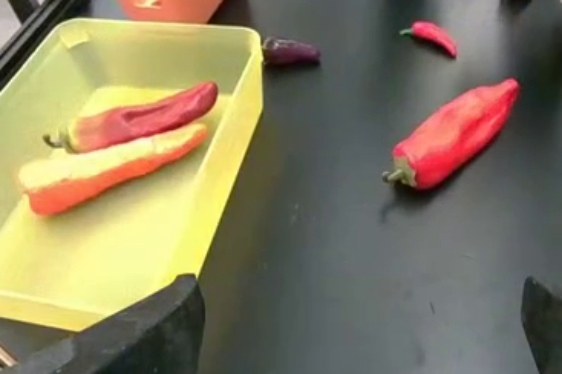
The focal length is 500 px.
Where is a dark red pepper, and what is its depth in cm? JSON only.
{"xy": [133, 117], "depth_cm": 40.0}
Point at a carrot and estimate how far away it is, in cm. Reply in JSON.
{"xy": [111, 172], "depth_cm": 37.8}
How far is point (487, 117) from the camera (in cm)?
38.1
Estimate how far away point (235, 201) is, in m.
0.384
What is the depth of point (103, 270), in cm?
35.4
